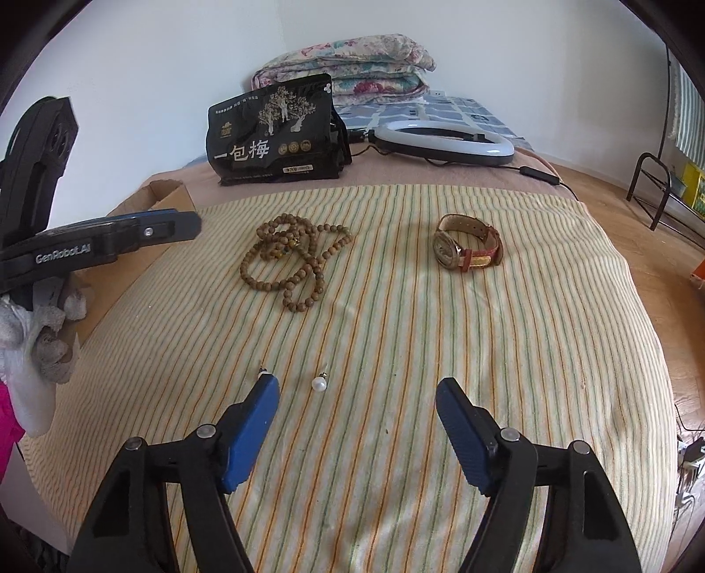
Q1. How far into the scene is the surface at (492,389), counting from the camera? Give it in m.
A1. 0.14

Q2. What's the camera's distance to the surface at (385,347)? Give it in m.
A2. 0.17

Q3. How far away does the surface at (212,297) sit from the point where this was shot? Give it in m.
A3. 0.22

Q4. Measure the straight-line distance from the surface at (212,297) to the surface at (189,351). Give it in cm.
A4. 5

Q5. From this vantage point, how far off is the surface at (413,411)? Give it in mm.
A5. 140

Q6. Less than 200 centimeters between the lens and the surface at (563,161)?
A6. Yes.

